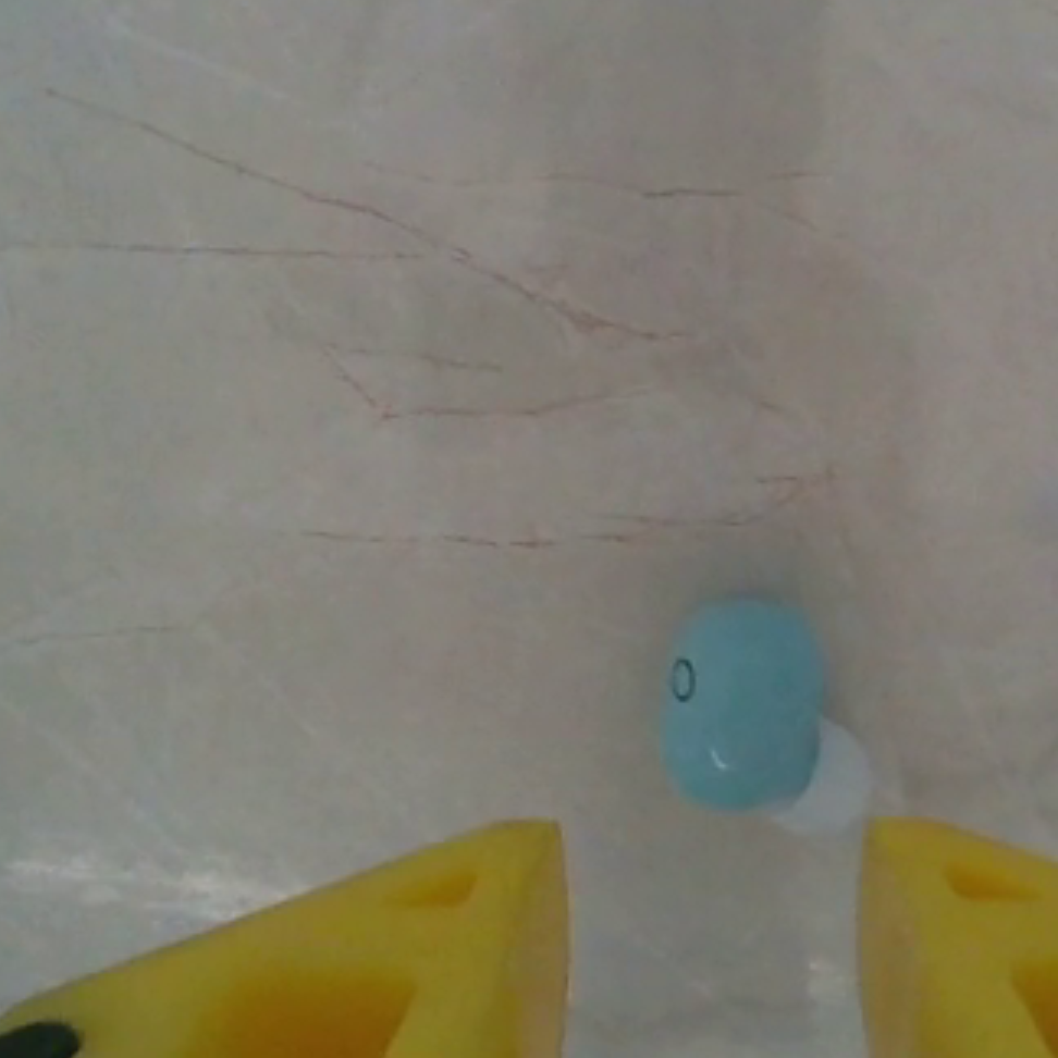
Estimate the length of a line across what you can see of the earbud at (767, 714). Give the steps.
Physical size ≈ 2.1 cm
Endpoints: (767, 599), (767, 811)
Size in pixels = 811 - 599 = 212 px
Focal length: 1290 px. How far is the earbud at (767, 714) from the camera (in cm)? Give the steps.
Depth = focal length × physical size / size in pixels = 1290 × 2.1 / 212 = 12.8 cm
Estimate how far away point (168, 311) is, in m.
0.124
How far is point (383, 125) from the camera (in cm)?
12.0
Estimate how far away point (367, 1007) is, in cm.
7.1
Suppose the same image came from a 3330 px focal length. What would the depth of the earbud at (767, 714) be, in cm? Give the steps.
Depth = focal length × physical size / size in pixels = 3330 × 2.1 / 212 = 33.0 cm
